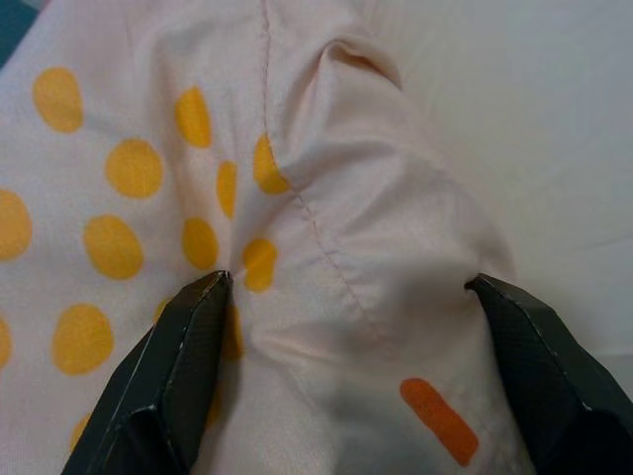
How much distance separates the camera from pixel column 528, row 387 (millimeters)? 81
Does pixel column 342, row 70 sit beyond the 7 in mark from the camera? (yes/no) No
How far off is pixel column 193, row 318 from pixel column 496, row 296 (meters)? 0.069
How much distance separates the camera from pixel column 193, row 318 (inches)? 3.3
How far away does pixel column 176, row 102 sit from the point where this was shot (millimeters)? 113
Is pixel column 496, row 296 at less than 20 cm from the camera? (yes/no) Yes
